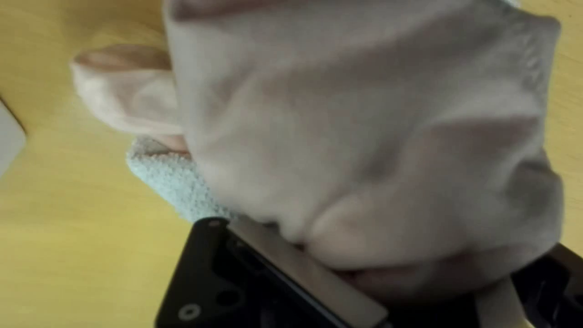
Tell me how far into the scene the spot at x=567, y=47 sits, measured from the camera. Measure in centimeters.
Estimated at 26.7 cm.
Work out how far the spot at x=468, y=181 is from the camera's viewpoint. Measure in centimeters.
That's 8.3 cm.
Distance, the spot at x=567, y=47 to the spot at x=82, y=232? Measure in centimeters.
About 54.5 cm.
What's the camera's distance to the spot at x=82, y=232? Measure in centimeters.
Estimated at 42.8 cm.
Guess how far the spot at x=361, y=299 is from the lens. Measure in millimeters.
That's 81 mm.
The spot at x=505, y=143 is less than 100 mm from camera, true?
yes
